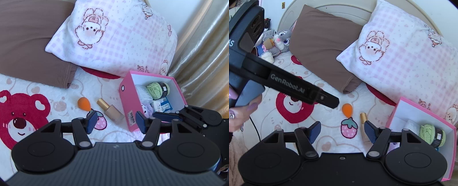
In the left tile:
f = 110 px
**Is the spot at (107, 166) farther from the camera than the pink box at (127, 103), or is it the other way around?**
the pink box at (127, 103)

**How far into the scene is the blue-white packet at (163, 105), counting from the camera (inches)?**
about 18.8in

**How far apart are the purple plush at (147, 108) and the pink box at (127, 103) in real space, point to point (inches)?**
about 3.7in

